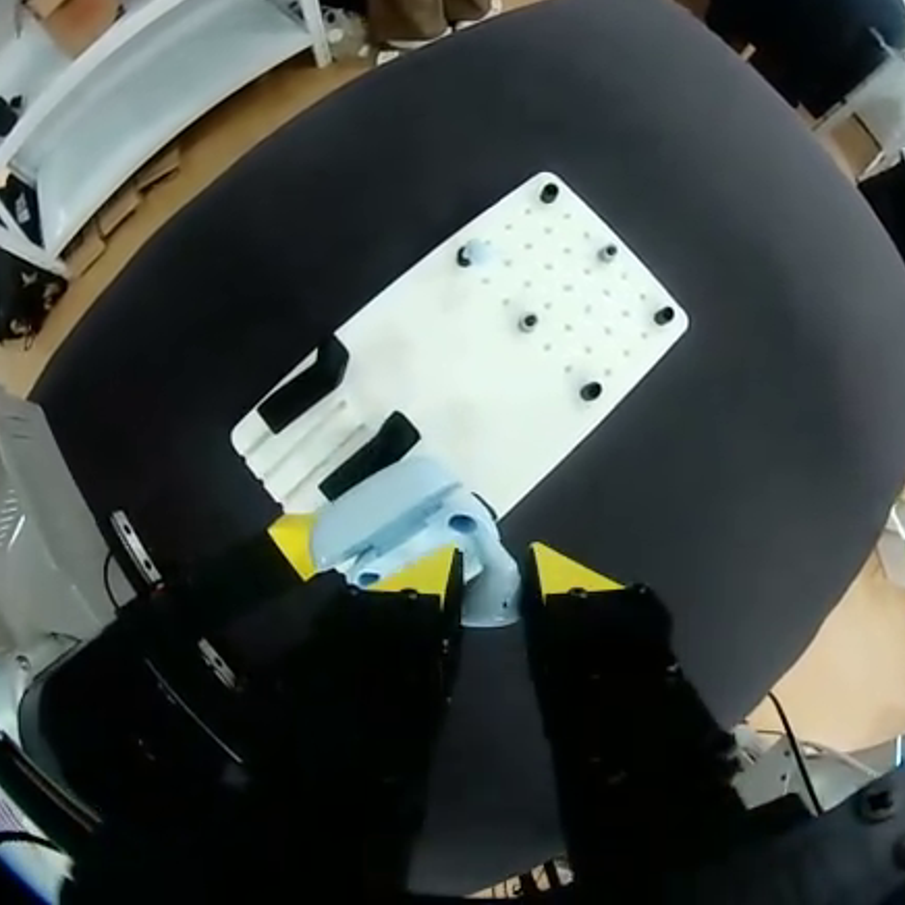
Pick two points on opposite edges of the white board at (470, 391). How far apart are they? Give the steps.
True span ≈ 15.9 cm
Edge pixels: (381, 292), (544, 474)
Span in the image = √((544 − 381)² + (474 − 292)²) = 244 px
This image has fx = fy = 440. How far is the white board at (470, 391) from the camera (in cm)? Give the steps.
Distance = focal length × true span ÷ span in the image = 440 × 15.9 ÷ 244 = 28.7 cm
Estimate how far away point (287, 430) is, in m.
0.254
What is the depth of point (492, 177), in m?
0.302
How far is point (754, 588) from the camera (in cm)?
29.9
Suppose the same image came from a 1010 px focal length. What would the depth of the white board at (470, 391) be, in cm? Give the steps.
Distance = focal length × true span ÷ span in the image = 1010 × 15.9 ÷ 244 = 65.8 cm
